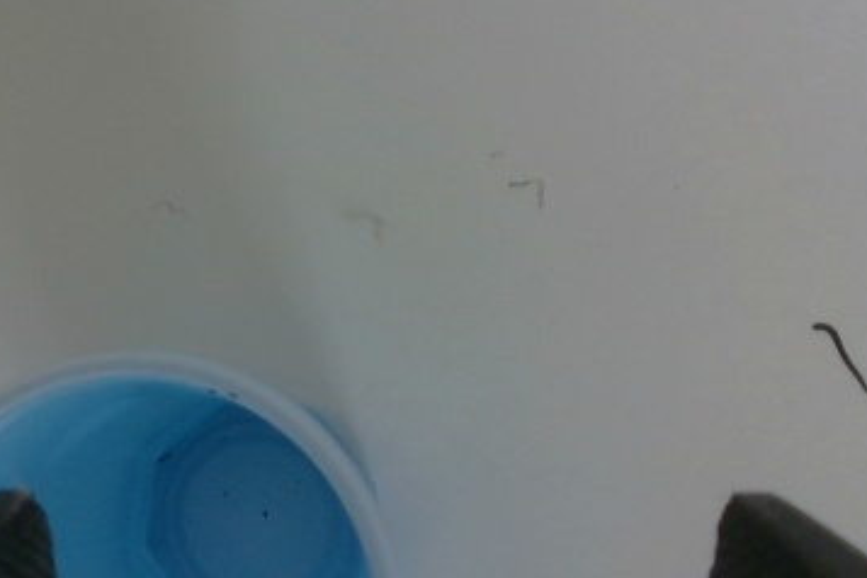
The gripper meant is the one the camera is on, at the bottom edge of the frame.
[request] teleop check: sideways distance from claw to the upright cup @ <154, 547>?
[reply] 4.2cm left.
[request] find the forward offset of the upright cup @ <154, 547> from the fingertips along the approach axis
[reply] About 9.8cm.
